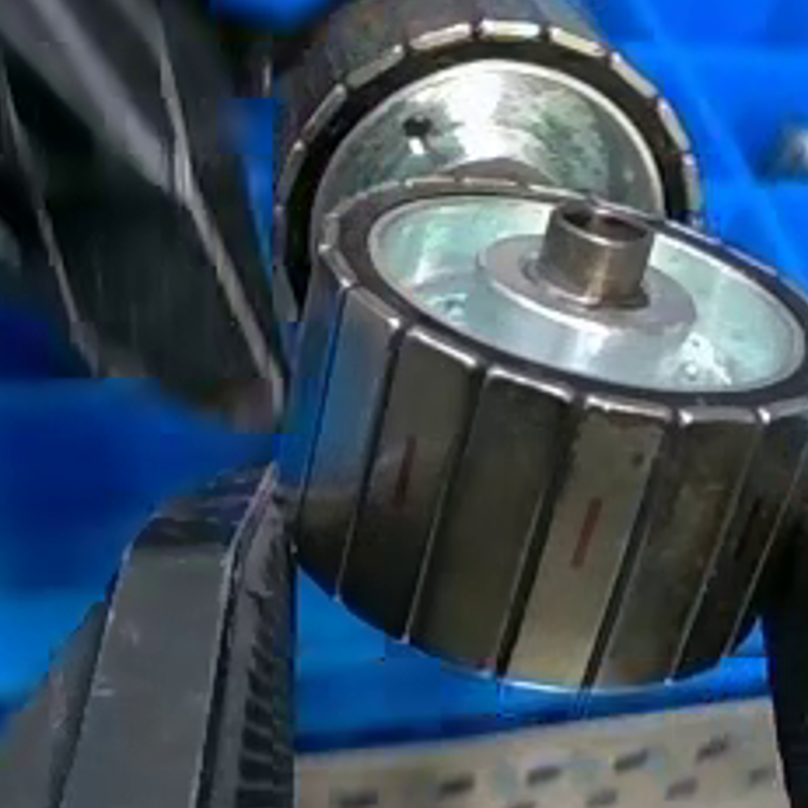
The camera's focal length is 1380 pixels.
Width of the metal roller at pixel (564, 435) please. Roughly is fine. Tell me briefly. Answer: 3 centimetres or so.
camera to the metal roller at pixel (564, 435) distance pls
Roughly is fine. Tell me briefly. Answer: It's roughly 8 centimetres from the lens.
